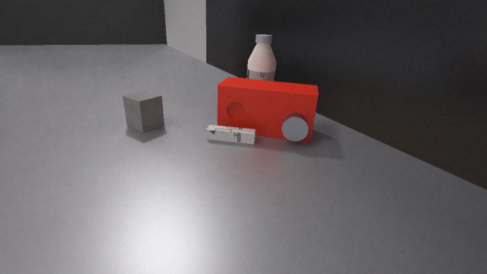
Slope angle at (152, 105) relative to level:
90°
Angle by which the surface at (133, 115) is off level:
90°
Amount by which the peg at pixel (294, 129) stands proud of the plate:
2 centimeters
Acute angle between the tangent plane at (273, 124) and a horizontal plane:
90°
